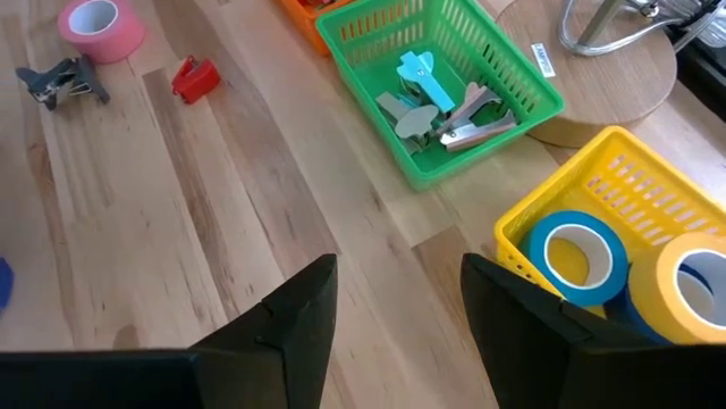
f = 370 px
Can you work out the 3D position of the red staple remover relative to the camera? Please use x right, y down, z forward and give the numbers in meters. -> (-0.144, -0.104, 0.302)
